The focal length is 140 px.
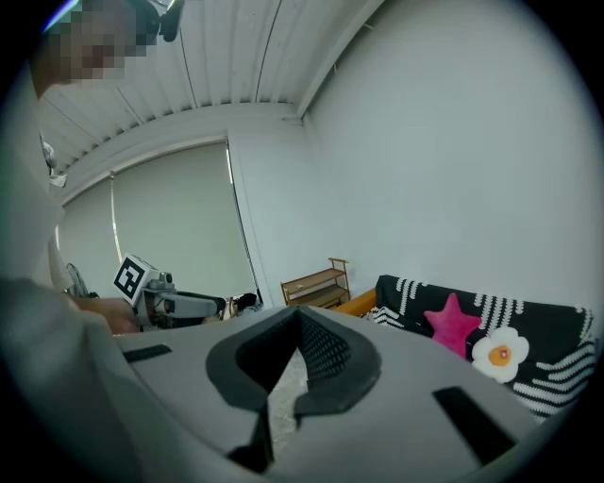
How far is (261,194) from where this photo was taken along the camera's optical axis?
160.2cm

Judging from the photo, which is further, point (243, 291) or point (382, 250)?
point (243, 291)

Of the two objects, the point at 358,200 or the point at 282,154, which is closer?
the point at 358,200

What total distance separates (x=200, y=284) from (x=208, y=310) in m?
1.671

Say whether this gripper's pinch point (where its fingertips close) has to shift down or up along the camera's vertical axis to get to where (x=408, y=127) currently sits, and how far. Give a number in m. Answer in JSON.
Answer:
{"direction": "up", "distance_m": 0.863}

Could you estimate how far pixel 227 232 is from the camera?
1.545 metres

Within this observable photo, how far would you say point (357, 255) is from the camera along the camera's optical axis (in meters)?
1.503

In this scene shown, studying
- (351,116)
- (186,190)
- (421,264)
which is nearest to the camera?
(421,264)

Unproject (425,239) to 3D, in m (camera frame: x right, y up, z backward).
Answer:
(0.886, 0.000, -0.832)

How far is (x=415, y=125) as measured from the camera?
2.216ft

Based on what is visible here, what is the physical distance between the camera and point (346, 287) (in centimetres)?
159.6

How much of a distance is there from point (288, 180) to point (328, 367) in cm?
182.8

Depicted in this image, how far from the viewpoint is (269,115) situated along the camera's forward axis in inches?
63.18

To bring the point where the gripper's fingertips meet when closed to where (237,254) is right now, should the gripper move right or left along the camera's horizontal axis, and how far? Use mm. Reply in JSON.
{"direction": "left", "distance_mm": 737}

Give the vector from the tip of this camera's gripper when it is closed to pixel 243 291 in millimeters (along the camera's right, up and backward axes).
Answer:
(-676, -567, -1473)

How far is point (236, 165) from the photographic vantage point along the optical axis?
59.16 inches

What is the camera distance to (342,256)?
67.44 inches

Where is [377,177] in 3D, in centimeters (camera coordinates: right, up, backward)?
(66.6, 54.0, -111.2)

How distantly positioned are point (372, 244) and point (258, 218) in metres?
1.257

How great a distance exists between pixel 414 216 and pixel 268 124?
6.653 feet

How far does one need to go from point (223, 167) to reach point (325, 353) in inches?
78.14

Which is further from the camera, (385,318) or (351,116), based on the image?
(351,116)

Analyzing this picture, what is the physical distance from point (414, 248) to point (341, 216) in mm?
885

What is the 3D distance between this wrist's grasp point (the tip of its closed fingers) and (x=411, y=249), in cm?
120.5

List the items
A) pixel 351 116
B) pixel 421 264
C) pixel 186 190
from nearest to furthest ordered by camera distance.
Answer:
1. pixel 421 264
2. pixel 351 116
3. pixel 186 190

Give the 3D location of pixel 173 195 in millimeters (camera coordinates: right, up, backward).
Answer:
(-1534, 521, -1330)

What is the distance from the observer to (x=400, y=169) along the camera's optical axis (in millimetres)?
897
